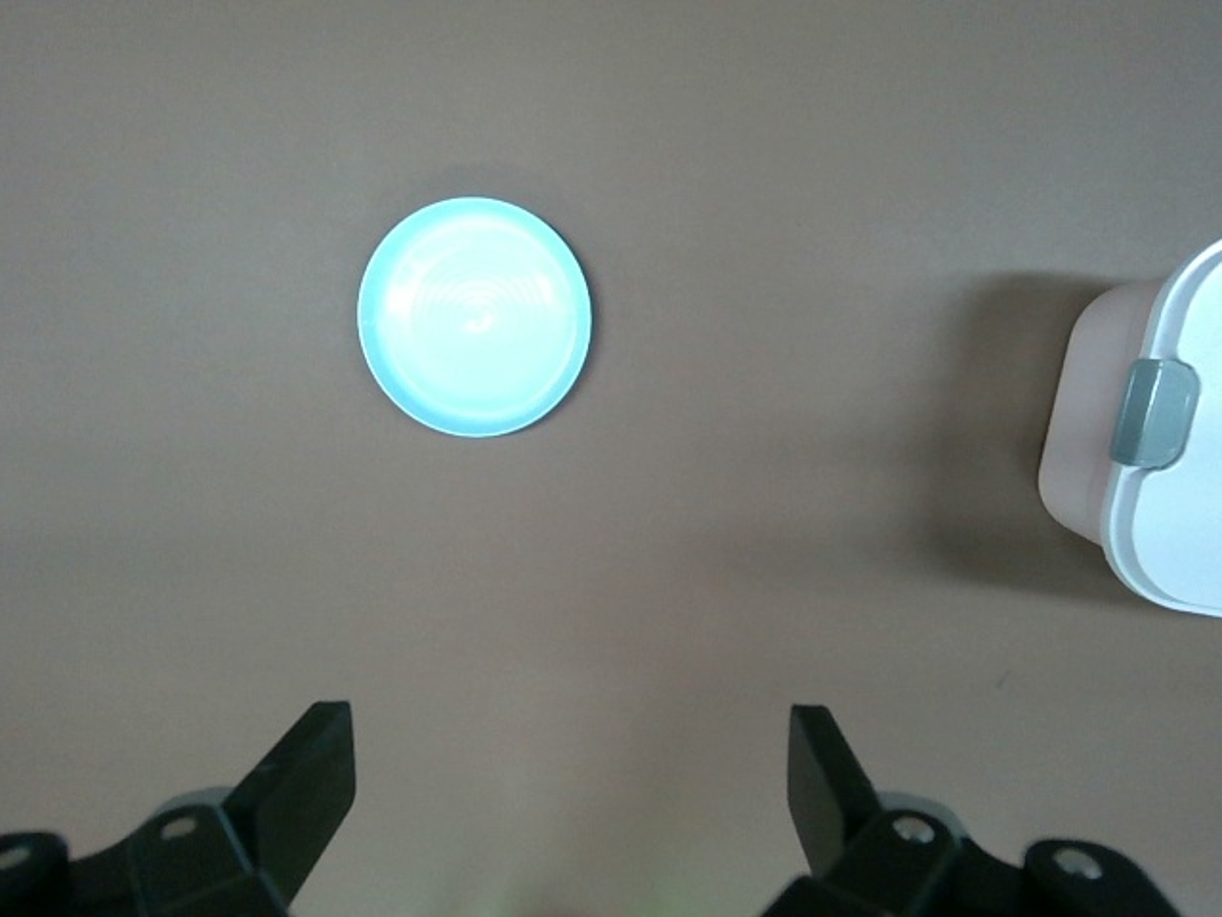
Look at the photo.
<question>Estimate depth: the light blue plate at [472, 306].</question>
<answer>I'd estimate 590 millimetres.</answer>
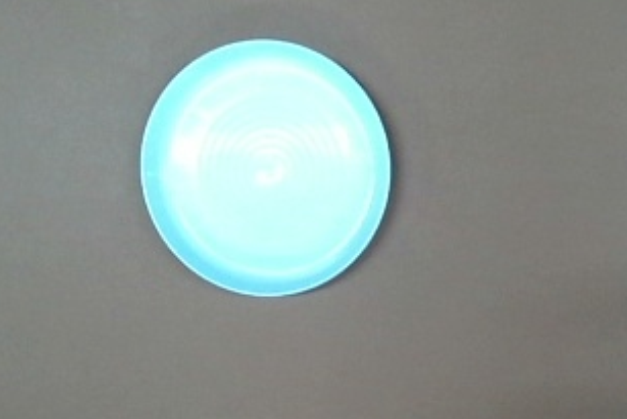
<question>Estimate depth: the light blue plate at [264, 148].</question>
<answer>I'd estimate 588 millimetres.</answer>
